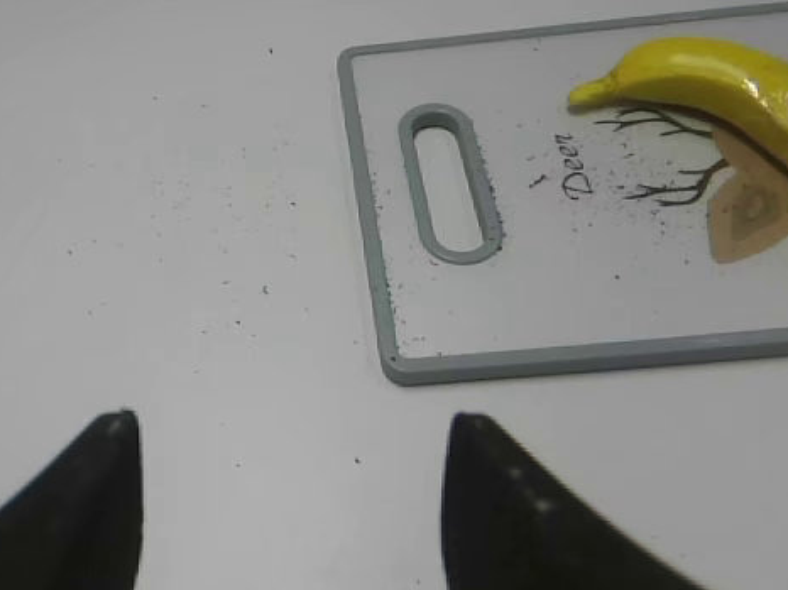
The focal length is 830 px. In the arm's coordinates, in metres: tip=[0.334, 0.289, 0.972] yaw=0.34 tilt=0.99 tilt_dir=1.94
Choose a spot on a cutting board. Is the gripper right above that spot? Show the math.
Cutting board: pixel (536, 242)
Spot straight below the gripper: below the picture
Gap right in the picture ≈ 0.112 m
Gap up in the picture ≈ 0.198 m
Picture right, in the arm's axes = (cos(yaw), sin(yaw)) = (cos(0.34), sin(0.34)) = (0.943, 0.333)
Picture up, in the arm's axes = (-sin(yaw), cos(yaw)) = (-0.333, 0.943)
Move = gap right · picture right + gap up · picture up = 0.112 · (0.943, 0.333) + 0.198 · (-0.333, 0.943) = (0.040, 0.224) m
New position = tip + move = (0.334, 0.289) + (0.040, 0.224) = (0.374, 0.513) m
Distance to move = √(0.040² + 0.224²) = 0.228 m
Lined up (within 0.02 m)? 0.228 ≥ 0.02, so no
